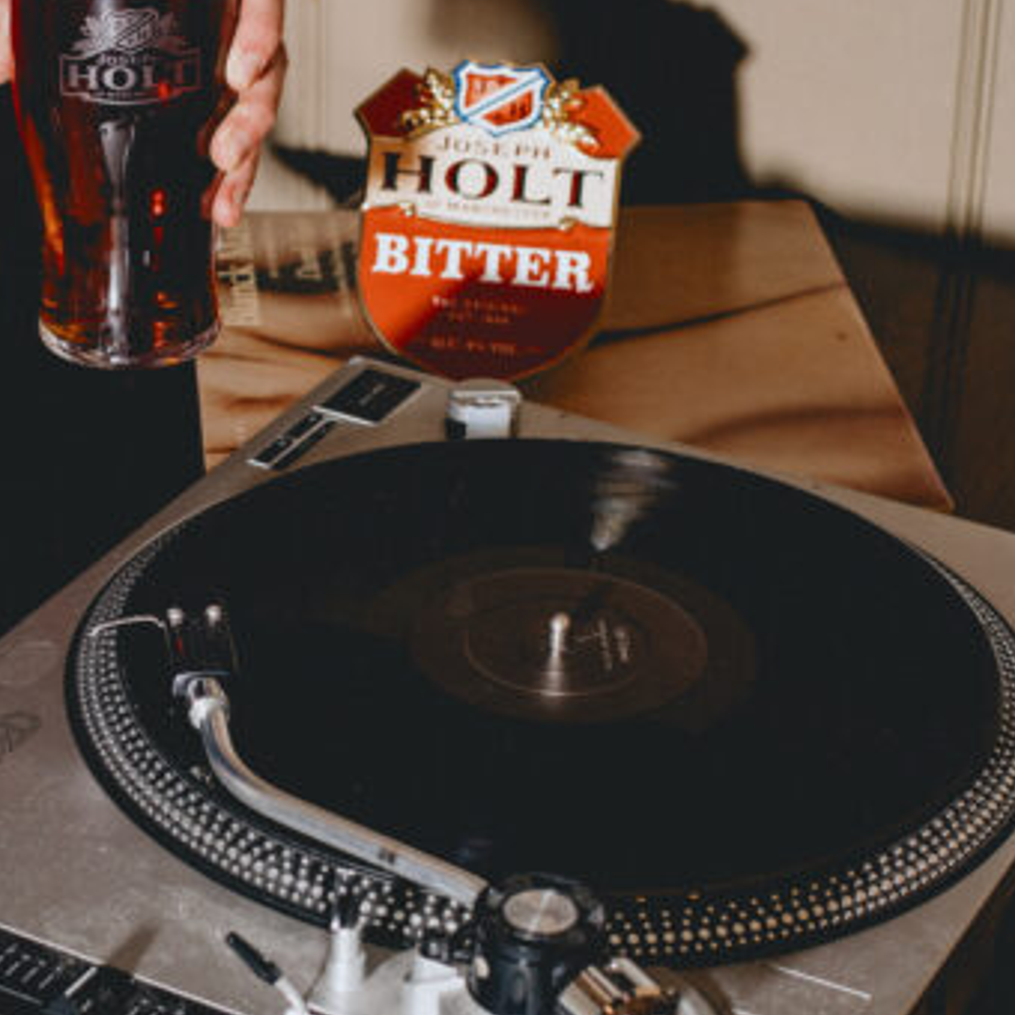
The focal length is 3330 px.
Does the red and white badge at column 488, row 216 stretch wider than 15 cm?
no
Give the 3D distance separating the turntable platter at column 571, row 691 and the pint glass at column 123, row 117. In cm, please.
27.8 cm
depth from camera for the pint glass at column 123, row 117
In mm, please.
1152 mm
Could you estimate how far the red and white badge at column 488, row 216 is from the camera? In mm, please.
1424 mm
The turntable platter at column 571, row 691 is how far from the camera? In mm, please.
996 mm
